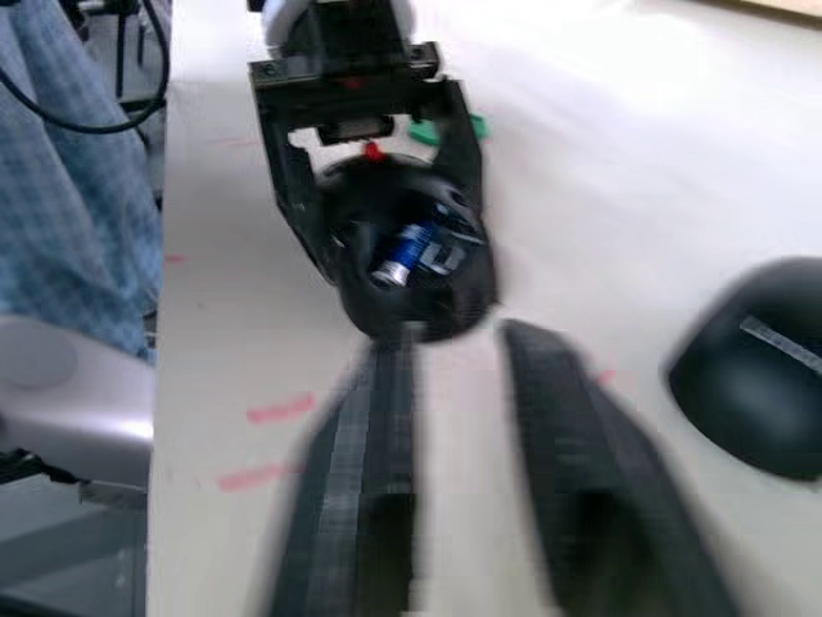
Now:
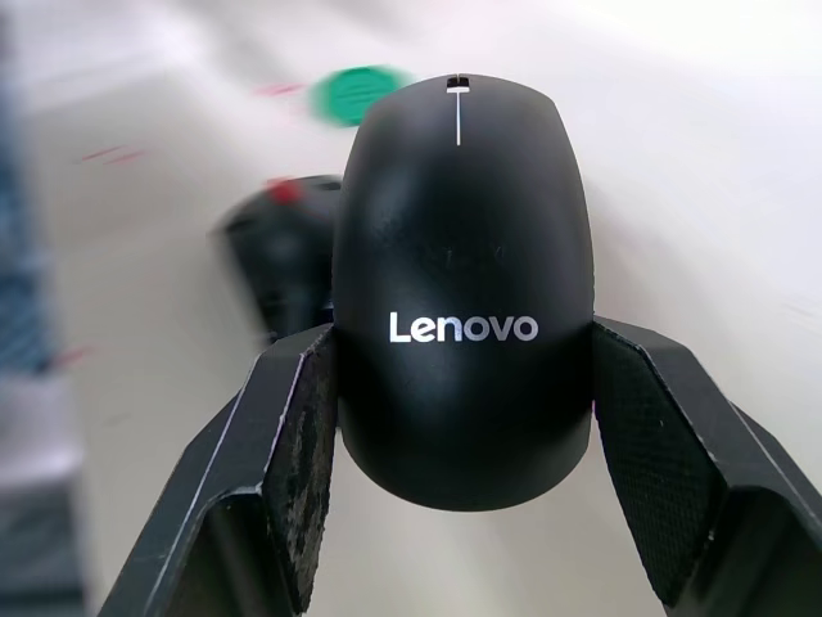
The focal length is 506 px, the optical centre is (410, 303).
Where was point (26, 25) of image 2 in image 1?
[180, 64]
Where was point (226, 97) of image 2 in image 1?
hidden
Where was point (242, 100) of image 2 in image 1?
hidden
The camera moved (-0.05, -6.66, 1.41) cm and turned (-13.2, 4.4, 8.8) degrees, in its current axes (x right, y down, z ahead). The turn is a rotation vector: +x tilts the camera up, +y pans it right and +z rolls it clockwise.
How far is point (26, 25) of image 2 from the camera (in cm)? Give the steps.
Match in image 1: (180, 64)
Lens distortion: small
Corrected for the turn = (180, 64) rotated by (13.2, -4.4, -8.8) degrees = (41, -63)
Parallax in y = -63 − 25 = -88 px
Pixels from centre = -63 − 303 = -366 px
Depth = (focal length × move down − pixels from centre × move ahead) ÷ parallax = (506 × (-6.66) − (-366) × 1.41) ÷ (-88) = (-3369.96 − (-516.06)) ÷ (-88) = -2853.9 ÷ (-88) = 32.4 cm
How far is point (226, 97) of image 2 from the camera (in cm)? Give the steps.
Match in image 1: hidden, so can't triangulate
Depth by eye ≈ 26.6 cm
